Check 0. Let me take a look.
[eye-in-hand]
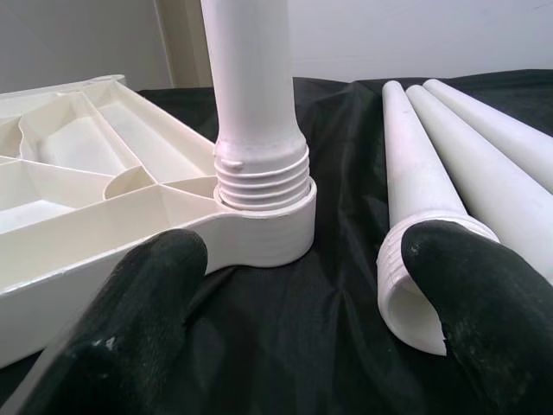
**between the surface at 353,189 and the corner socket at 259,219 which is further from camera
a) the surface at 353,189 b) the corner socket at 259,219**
a

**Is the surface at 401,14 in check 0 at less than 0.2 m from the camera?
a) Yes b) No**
b

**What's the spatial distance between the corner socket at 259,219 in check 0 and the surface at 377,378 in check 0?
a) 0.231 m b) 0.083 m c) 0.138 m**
b

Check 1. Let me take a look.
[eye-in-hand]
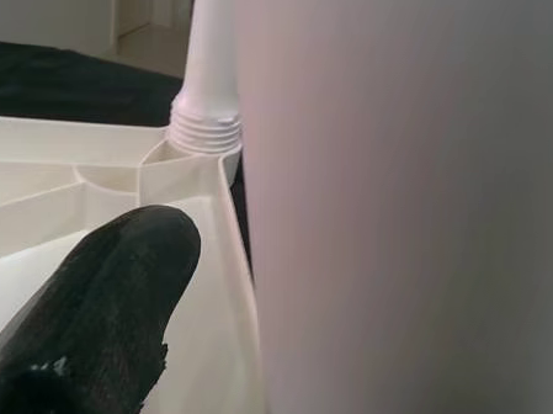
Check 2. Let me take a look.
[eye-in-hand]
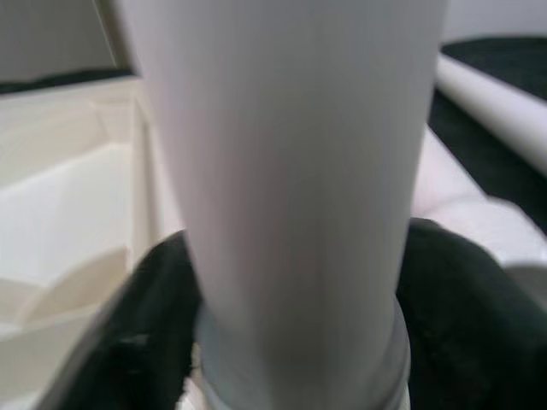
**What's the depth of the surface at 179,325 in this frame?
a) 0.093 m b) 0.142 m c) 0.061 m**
c

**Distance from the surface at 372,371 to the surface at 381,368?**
0.002 m.

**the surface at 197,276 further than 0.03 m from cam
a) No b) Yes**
b

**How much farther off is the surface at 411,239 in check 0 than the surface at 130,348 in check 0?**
0.031 m.

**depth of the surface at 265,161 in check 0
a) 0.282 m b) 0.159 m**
b

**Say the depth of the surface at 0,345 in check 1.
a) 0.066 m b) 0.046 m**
a

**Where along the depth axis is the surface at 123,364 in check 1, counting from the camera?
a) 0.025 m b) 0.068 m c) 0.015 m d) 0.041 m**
b

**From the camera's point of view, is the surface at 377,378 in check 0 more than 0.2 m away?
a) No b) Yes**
a

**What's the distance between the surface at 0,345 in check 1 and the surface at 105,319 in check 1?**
0.013 m.

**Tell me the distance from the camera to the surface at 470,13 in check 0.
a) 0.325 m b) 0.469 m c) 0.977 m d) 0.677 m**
b

